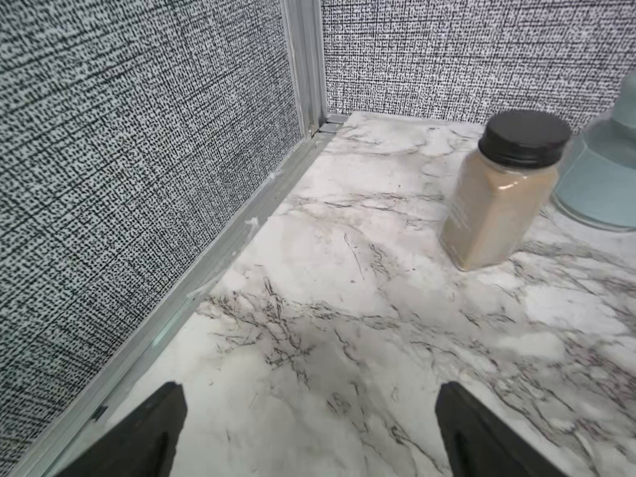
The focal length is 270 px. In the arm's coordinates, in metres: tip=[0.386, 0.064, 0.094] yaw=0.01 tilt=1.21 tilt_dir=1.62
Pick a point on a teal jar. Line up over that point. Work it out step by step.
Teal jar: pixel (616, 191)
Where the gripper would land: (320, 438)
Offset right in the picture ≈ 0.232 m
Offset up in the picture ≈ 0.135 m
Picture right, in the arm's axes = (cos(yaw), sin(yaw)) = (cos(0.01), sin(0.01)) = (1.000, 0.010)
Picture up, in the arm's axes = (-sin(yaw), cos(yaw)) = (-0.010, 1.000)
Move = offset right × picture right + offset up × picture up = 0.232 × (1.000, 0.010) + 0.135 × (-0.010, 1.000) = (0.231, 0.137) m
New position = tip + move = (0.386, 0.064) + (0.231, 0.137) = (0.617, 0.201) m
Length of the move = √(0.231² + 0.137²) = 0.269 m
Lined up before moving (within 0.02 m)? 0.269 ≥ 0.02, so no
